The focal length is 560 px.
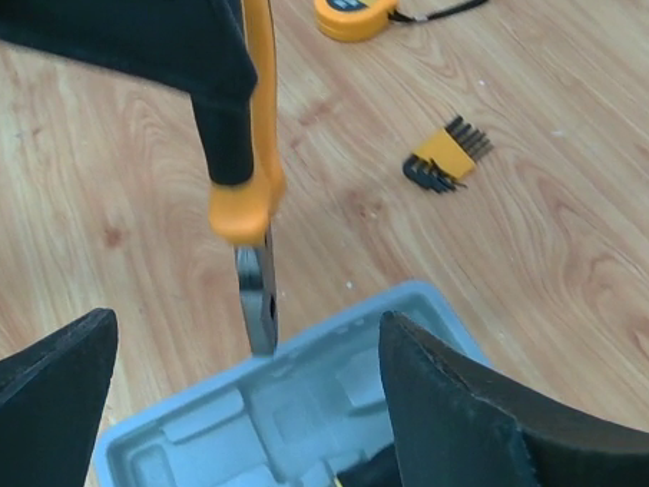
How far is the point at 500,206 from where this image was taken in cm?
35.7

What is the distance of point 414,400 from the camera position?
0.12 metres

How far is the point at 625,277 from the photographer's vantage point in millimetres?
329

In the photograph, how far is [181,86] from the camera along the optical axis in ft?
0.49

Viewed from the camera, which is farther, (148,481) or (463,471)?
(148,481)

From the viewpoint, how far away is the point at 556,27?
43.1 centimetres

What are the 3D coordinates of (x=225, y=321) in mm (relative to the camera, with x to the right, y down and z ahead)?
(-60, 47, 331)

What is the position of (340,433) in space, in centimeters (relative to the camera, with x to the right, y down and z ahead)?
(0.8, 9.8, 28.8)

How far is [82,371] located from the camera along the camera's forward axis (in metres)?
0.12

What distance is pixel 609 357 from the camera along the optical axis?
0.31m

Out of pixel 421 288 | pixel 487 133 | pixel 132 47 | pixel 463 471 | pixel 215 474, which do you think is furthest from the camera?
pixel 487 133

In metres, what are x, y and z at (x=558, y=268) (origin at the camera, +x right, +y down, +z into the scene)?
(0.134, 0.015, 0.335)

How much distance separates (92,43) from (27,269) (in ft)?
0.89

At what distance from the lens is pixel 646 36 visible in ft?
1.38

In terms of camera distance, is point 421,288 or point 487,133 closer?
point 421,288

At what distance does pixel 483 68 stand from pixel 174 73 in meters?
0.32

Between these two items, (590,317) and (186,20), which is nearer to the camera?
(186,20)

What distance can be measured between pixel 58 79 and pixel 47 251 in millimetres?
169

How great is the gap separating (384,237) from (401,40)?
175 mm

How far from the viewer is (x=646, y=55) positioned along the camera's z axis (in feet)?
1.35

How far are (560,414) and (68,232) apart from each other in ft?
1.17

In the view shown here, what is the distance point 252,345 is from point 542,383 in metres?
0.17

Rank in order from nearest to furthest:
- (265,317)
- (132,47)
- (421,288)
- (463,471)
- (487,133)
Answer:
(463,471) → (132,47) → (265,317) → (421,288) → (487,133)
